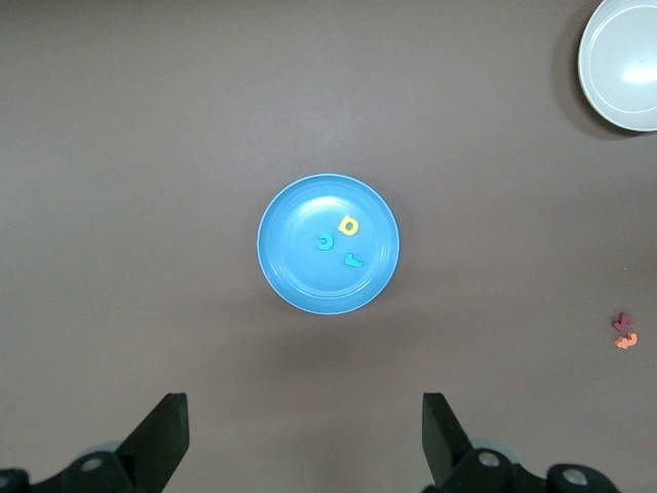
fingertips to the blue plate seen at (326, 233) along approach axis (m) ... 0.409
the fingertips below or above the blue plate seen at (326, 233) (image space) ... below
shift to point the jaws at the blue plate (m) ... 0.003 right, 0.051 up
